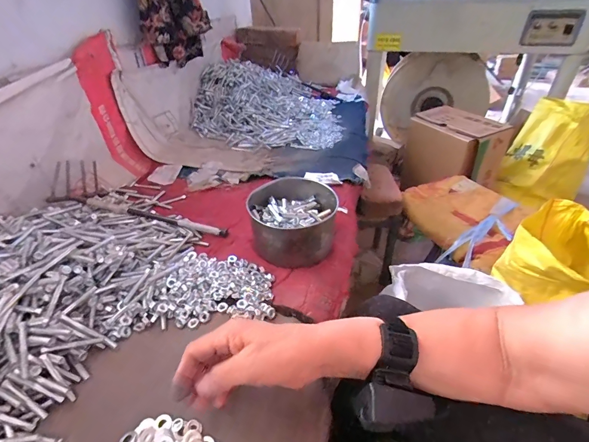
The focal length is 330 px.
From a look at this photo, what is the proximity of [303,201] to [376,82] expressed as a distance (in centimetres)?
107.7

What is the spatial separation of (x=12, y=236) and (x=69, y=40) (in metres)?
0.395

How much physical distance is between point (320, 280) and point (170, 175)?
0.480m

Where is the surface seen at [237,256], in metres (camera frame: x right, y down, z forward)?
(-0.089, 0.054, 0.507)

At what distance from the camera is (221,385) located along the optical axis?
0.279 meters

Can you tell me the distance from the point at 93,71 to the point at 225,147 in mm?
338

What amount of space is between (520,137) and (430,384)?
4.318ft

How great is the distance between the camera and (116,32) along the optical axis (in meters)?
0.708

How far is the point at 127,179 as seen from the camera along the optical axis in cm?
75.2

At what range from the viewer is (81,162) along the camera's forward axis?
616 millimetres

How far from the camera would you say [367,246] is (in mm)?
1005

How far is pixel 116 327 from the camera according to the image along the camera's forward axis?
1.319 ft

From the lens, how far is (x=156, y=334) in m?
0.400

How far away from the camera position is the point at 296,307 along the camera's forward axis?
0.421m

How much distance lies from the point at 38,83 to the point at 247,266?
46.6 centimetres

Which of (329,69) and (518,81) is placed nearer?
(329,69)

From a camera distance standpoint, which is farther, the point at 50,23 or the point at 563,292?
the point at 50,23

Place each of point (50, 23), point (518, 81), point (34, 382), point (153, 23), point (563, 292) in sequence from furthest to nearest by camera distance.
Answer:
point (518, 81), point (153, 23), point (50, 23), point (563, 292), point (34, 382)

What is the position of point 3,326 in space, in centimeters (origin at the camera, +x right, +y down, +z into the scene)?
(-30.3, 11.0, 34.2)

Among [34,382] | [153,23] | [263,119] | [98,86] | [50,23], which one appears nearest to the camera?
[34,382]

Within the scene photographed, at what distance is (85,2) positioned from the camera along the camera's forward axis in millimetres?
618

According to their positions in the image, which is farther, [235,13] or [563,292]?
[235,13]

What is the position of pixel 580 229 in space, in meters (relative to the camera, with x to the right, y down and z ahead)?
(0.507, 0.016, 0.583)
